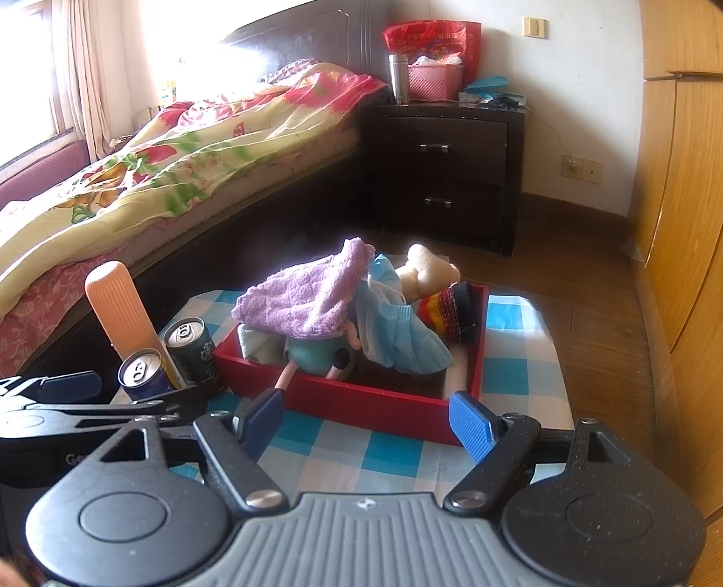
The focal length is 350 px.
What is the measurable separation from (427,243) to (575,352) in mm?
628

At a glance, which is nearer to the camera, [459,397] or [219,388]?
[459,397]

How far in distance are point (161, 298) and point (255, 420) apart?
2.099ft

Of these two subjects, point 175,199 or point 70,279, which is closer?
point 70,279

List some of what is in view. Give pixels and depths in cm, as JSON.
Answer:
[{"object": "purple towel", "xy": [298, 301], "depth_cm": 32.8}, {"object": "cream plush", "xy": [430, 269], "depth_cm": 36.5}, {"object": "light blue dress", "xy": [399, 337], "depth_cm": 30.8}, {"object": "red tray", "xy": [385, 406], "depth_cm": 29.6}]

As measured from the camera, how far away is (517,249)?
110.4cm

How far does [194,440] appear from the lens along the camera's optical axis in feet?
0.26

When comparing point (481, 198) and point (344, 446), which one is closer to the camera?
point (344, 446)

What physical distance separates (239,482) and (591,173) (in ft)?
4.72

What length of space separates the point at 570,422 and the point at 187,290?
2.351ft

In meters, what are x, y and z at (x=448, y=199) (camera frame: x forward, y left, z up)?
(1.066, -0.278, 0.304)

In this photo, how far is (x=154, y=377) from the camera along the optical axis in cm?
27.2

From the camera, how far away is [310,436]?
0.33m

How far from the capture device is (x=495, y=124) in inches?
33.31

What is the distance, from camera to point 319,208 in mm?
1015

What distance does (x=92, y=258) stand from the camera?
1.525 ft

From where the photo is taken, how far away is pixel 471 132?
2.941 feet

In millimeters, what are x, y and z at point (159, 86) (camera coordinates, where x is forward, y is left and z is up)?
(1911, 1487, 1563)
